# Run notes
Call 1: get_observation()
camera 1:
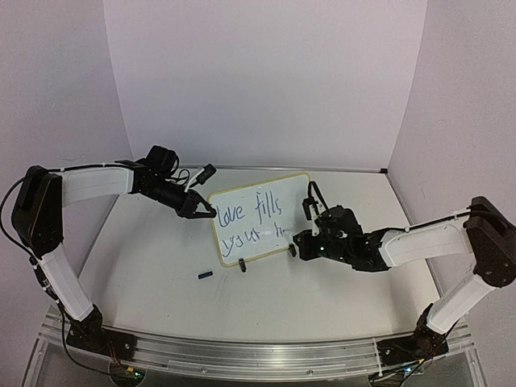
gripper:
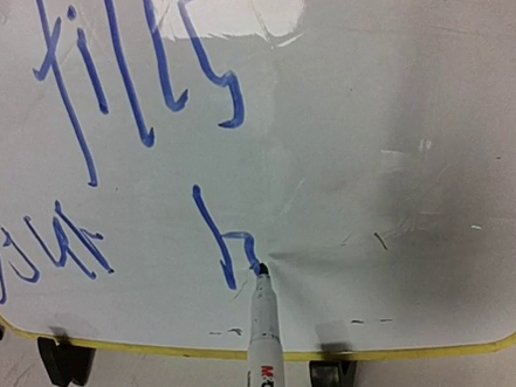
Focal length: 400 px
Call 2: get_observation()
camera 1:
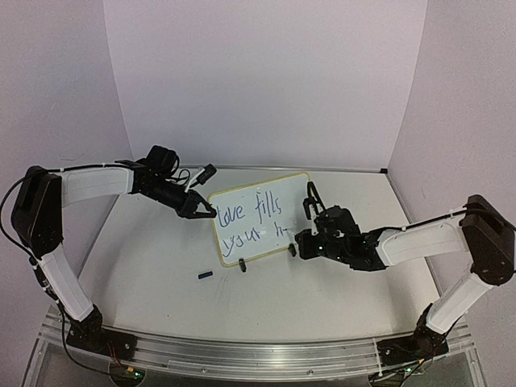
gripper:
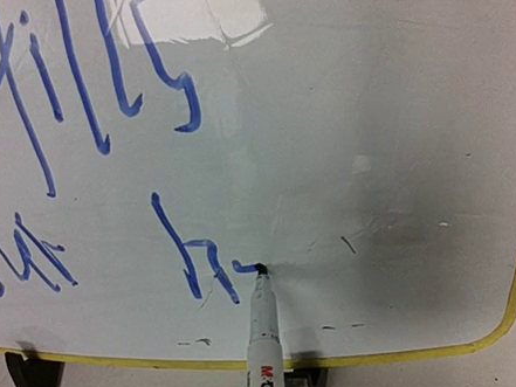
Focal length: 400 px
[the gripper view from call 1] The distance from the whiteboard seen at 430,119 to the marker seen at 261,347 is 82 millimetres.
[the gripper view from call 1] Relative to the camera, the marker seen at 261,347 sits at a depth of 106 millimetres.
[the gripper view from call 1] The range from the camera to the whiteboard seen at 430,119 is 111 millimetres.
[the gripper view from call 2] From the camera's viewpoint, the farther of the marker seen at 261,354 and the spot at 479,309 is the spot at 479,309.
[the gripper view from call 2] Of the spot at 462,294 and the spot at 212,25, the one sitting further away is the spot at 462,294.
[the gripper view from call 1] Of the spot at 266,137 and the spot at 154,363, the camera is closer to the spot at 266,137.
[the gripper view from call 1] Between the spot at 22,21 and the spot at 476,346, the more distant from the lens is the spot at 476,346.
